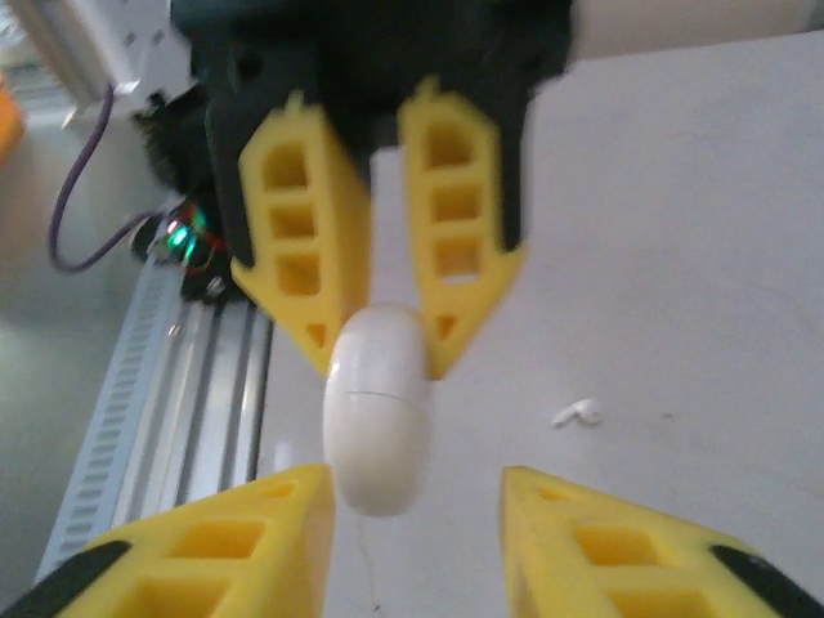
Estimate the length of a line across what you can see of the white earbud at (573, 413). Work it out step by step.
Real size ≈ 2.9 cm
Edges: (557, 415), (600, 410)
Size in the image = √((600 - 557)² + (415 - 410)²) = 43 px
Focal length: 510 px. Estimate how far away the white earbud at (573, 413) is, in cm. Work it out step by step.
Distance = focal length · real size / size in the image = 510 · 2.9 / 43 = 34.4 cm
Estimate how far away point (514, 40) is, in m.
0.103
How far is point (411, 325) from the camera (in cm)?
11.1
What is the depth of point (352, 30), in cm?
11.3
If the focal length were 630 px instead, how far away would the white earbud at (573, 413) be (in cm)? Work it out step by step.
Distance = focal length · real size / size in the image = 630 · 2.9 / 43 = 42.5 cm
